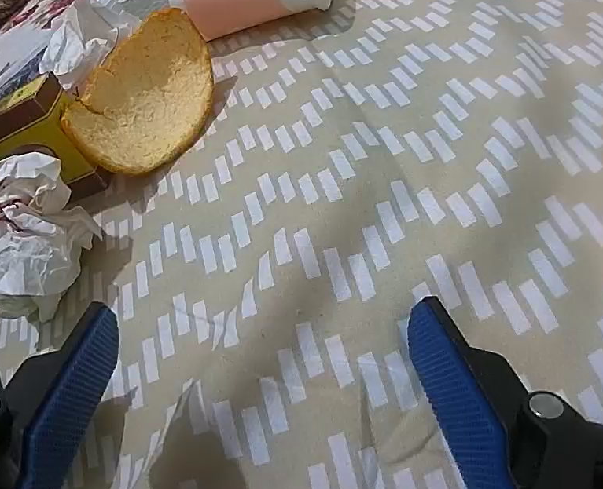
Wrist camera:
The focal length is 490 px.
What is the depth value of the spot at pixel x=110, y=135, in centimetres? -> I'd estimate 20.2 centimetres.
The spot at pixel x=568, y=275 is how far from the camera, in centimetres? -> The spot at pixel x=568, y=275 sits about 11.9 centimetres away.
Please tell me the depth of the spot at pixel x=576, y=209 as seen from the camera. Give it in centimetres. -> About 12.8 centimetres.
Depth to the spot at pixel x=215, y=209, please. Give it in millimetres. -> Close to 180 millimetres.
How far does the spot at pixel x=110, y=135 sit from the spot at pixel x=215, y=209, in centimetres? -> They're about 6.8 centimetres apart.
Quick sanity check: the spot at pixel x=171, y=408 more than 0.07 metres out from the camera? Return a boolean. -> True
